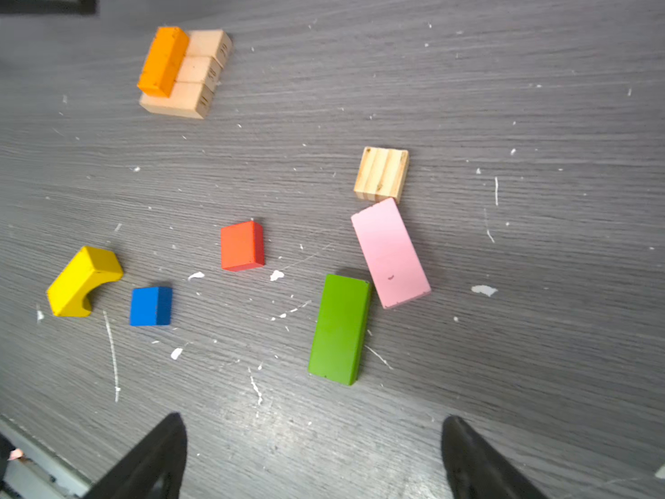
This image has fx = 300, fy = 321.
After rotating the frame by 180°, which direction from the blue block at pixel 153,300, left or right, would you look to find the tan cube at pixel 379,185?
left
If I want a cropped picture showing the red block at pixel 240,236 without the tan cube at pixel 379,185, should I cut from the right or left side?
right
Should a stitched panorama frame go on the right or left edge to reveal more space on the pink block at pixel 400,279's side of the gripper?
right
If a robot mixed up left and right and fetched what it thought was the left one of the blue block at pixel 153,300 and the pink block at pixel 400,279 in this image, which would it bring, the pink block at pixel 400,279 or the blue block at pixel 153,300?
the pink block
If the gripper and the red block at pixel 240,236 were listed in the camera's left-to-right order, would the red block at pixel 240,236 come first?
yes
